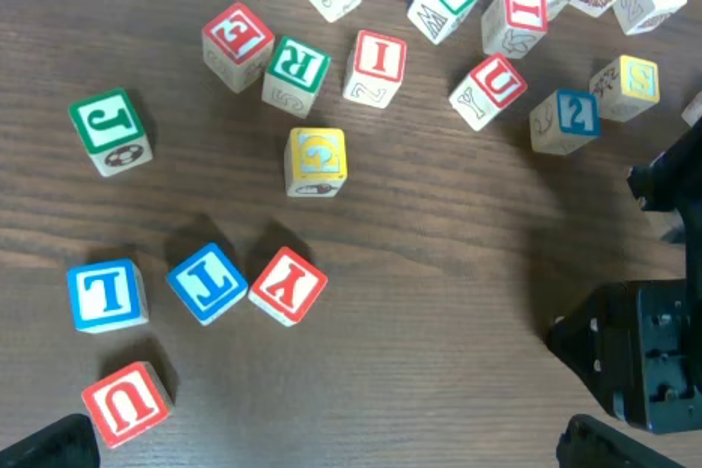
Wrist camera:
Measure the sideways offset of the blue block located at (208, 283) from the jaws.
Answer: left 5.7cm
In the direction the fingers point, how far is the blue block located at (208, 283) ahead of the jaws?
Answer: 14.6cm
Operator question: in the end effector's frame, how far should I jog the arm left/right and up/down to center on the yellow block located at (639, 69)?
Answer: right 21.3cm / up 5.1cm
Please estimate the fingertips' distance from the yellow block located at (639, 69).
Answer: 35.8cm
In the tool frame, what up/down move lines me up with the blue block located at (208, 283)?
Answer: down 4.1cm
